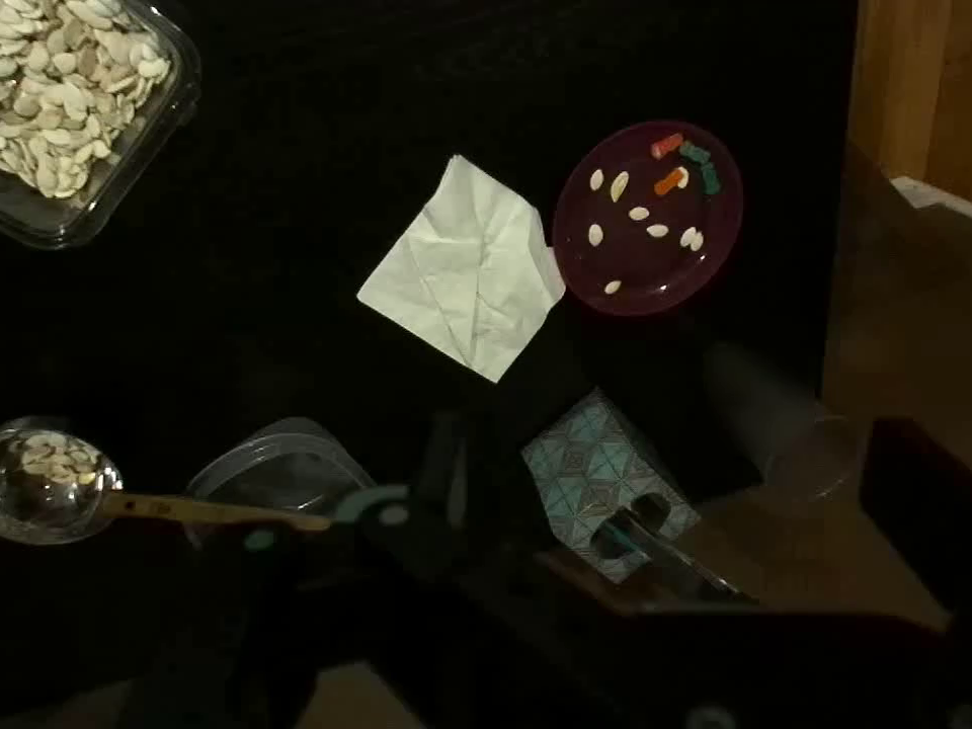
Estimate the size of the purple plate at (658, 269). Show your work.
Physical size ≈ 18.7 cm
Edges: (601, 311), (693, 125)
Size in the image = sqrt((693 - 601)^2 + (311 - 125)^2) = 208 px
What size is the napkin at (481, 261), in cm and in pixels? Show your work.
Physical size ≈ 16.0 cm
Edges: (427, 341), (524, 201)
Size in the image = sqrt((524 - 427)^2 + (341 - 201)^2) = 170 px
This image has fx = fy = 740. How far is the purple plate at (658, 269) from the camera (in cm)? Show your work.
Distance from the camera = focal length * physical size / size in the image = 740 * 18.7 / 208 = 66.5 cm
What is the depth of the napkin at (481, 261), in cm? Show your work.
Distance from the camera = focal length * physical size / size in the image = 740 * 16.0 / 170 = 69.6 cm
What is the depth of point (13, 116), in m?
0.510
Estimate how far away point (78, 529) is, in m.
0.648
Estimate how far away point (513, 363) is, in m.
0.745
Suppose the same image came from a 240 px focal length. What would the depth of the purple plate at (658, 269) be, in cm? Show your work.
Distance from the camera = focal length * physical size / size in the image = 240 * 18.7 / 208 = 21.6 cm
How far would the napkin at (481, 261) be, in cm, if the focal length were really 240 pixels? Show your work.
Distance from the camera = focal length * physical size / size in the image = 240 * 16.0 / 170 = 22.6 cm
